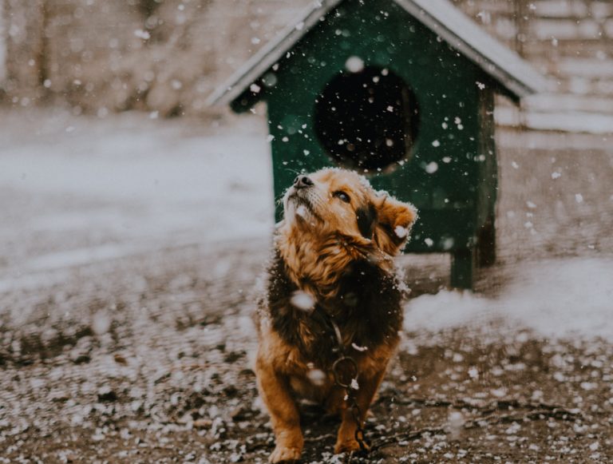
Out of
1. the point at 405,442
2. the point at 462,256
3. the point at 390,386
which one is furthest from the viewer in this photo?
the point at 462,256

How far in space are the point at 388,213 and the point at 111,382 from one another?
170 cm

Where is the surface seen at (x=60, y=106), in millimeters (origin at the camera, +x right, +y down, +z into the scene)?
(-5318, -2707, 14328)

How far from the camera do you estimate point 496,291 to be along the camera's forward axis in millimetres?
4367

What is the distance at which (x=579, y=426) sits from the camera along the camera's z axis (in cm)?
270

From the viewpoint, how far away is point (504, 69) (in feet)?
10.8

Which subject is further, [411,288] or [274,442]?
[411,288]

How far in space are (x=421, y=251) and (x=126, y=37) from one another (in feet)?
36.5

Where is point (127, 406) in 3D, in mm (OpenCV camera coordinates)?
(-833, 812, 3082)

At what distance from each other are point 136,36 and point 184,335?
10152 mm

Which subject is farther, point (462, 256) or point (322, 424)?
point (462, 256)

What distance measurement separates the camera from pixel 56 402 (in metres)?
3.13

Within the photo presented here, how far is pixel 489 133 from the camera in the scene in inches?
147

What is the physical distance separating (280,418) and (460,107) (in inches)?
72.9

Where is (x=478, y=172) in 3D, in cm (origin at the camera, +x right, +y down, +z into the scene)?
(93, -32, 360)

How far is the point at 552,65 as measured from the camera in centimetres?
1068

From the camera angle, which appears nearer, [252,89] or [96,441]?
[96,441]

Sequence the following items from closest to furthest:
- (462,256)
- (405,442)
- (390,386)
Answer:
1. (405,442)
2. (390,386)
3. (462,256)

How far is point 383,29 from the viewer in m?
3.41

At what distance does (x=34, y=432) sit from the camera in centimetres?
283

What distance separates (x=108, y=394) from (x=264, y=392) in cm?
98

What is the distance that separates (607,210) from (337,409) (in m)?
4.90

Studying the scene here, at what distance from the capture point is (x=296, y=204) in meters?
2.54
